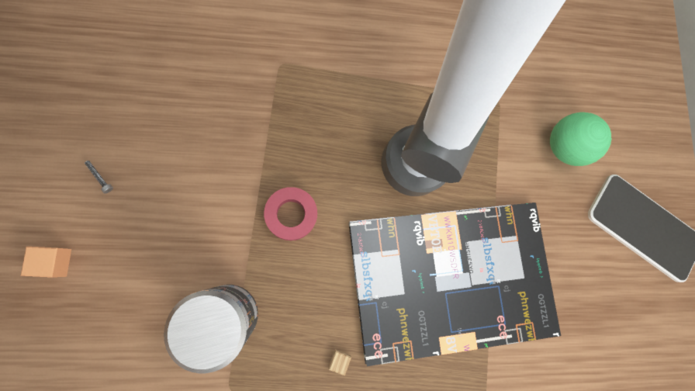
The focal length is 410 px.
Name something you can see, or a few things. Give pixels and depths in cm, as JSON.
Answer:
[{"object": "block", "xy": [340, 362], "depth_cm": 45.0}, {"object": "book", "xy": [451, 282], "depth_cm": 48.0}, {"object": "ball", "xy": [580, 139], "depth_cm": 48.2}]

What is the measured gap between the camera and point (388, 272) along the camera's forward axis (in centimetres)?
47.3

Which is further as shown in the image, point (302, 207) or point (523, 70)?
point (523, 70)

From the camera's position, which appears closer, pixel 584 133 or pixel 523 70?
pixel 584 133

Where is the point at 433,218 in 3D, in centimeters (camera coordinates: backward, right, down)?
(-49.1, 10.3, 2.7)

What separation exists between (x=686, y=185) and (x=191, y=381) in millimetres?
673

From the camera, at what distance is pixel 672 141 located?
56.7 cm

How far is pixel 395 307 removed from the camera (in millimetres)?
467

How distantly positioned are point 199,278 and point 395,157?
26.0 centimetres

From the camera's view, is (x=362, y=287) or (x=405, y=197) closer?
(x=362, y=287)

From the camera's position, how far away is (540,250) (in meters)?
0.501

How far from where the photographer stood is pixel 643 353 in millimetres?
510

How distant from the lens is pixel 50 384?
0.422m

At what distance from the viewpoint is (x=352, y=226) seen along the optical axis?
477 millimetres

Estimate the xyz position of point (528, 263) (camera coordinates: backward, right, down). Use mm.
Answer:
(-497, 219, 82)

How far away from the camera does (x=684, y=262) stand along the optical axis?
0.529 meters

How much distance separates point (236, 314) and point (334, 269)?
158mm

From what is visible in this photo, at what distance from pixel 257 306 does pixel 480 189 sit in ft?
0.999
